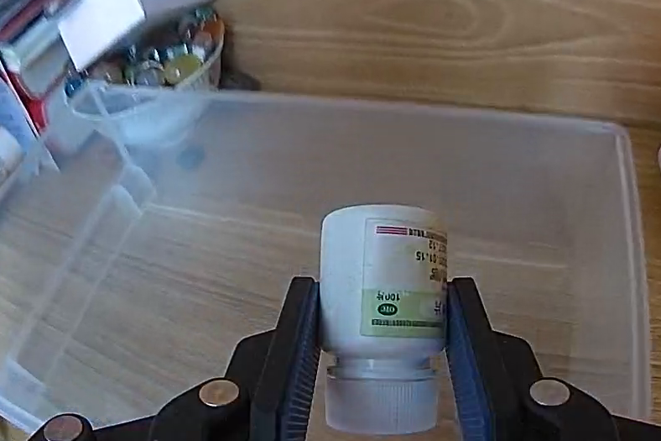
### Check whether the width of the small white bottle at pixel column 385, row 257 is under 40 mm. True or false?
true

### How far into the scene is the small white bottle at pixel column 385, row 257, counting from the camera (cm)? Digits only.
10.7

